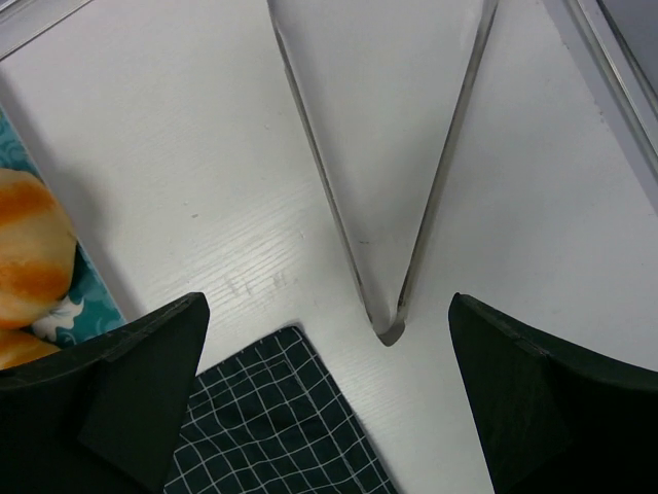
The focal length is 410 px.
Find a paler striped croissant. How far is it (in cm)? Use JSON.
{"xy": [37, 237], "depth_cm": 24.2}
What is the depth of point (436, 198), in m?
0.275
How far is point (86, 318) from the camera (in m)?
0.292
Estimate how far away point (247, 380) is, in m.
0.289
